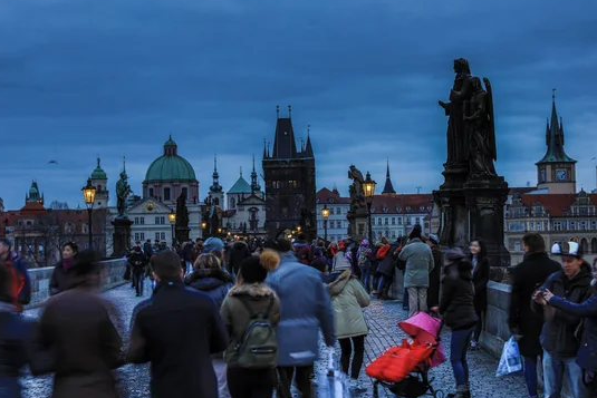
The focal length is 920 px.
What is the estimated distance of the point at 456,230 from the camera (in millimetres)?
17687

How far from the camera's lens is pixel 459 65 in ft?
56.6

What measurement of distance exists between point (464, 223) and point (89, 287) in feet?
41.2

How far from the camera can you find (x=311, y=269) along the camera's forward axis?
25.8 feet

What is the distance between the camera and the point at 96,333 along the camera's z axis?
551cm

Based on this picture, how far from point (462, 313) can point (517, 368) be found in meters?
0.82

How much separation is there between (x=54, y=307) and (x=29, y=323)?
0.57 ft

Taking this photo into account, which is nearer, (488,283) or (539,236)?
(539,236)

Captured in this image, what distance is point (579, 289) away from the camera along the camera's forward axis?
7552 millimetres

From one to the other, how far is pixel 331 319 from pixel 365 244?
62.9 ft

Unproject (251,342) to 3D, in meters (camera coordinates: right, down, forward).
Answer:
(-0.35, 1.07, 6.82)

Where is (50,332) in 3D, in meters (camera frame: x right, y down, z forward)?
(-1.47, 0.80, 5.46)

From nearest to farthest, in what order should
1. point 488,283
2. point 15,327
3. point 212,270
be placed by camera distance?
1. point 15,327
2. point 212,270
3. point 488,283

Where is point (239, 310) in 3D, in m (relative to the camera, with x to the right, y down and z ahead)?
(-0.45, 0.85, 6.97)

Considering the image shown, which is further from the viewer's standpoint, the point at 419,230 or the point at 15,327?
the point at 419,230

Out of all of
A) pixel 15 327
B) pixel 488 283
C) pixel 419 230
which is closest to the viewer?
pixel 15 327

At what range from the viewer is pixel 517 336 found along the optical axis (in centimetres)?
897

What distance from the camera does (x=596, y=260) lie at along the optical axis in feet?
23.9

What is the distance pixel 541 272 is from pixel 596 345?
5.95 ft

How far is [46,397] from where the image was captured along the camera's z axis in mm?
10337

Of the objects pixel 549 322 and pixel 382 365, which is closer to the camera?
pixel 549 322

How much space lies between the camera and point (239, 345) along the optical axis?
6894mm

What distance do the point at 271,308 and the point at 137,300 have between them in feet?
62.4
